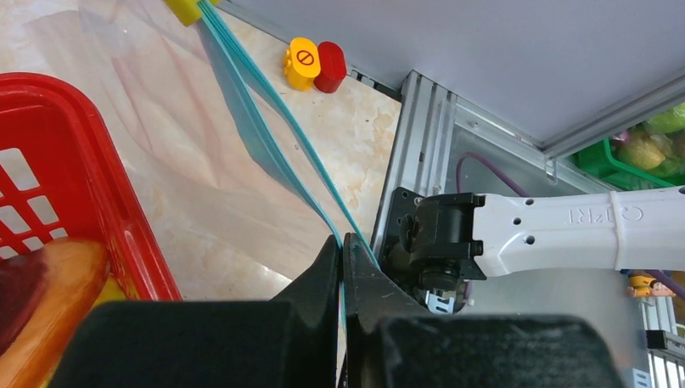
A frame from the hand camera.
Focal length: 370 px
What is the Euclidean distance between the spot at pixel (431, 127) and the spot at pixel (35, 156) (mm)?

498 mm

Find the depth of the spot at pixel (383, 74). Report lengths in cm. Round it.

62 cm

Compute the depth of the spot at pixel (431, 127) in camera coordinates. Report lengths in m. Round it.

0.57 m

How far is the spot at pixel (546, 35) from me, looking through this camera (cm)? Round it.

48 cm

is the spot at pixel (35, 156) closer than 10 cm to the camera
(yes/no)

No

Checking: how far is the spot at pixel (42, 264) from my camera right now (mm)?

236 mm

